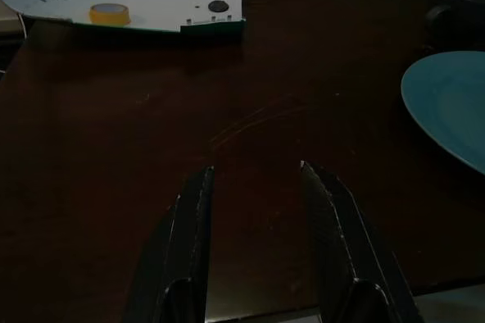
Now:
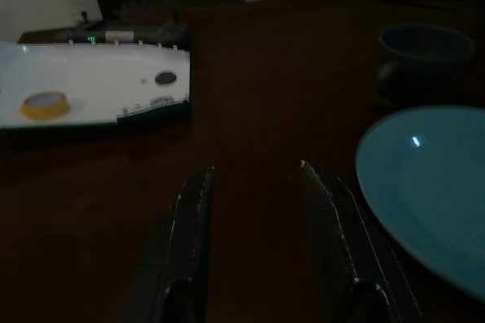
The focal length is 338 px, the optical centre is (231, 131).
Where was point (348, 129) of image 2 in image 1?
[393, 64]
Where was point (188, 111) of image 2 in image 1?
[239, 35]
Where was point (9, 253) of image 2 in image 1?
[89, 123]
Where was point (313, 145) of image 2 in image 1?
[359, 72]
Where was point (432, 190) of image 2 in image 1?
[471, 115]
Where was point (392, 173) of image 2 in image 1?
[434, 98]
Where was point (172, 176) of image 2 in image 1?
[229, 83]
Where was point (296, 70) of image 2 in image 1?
[344, 13]
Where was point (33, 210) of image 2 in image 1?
[105, 95]
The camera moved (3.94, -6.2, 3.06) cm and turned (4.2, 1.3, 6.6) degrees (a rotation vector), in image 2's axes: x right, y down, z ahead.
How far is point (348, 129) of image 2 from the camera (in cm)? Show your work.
In image 1: (393, 64)
Lens distortion: small
Corrected for the turn = (393, 64) rotated by (-4.2, -1.3, -6.6) degrees = (374, 73)
Parallax in y = 73 - 129 = -56 px
Pixels from centre = 73 - 131 = -58 px
Depth = (focal length · move down - pixels from centre · move ahead) / parallax = (338 · (-6.2) - (-58) · 3.06) / (-56) = (-2095.6 - (-177.48)) / (-56) = -1918.12 / (-56) = 34.3 cm
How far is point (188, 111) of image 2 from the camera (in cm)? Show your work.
In image 1: (239, 35)
Lens distortion: small
Corrected for the turn = (239, 35) rotated by (-4.2, -1.3, -6.6) degrees = (222, 61)
Parallax in y = 61 - 111 = -50 px
Pixels from centre = 61 - 131 = -70 px
Depth = (focal length · move down - pixels from centre · move ahead) / parallax = (338 · (-6.2) - (-70) · 3.06) / (-50) = (-2095.6 - (-214.2)) / (-50) = -1881.4 / (-50) = 37.6 cm
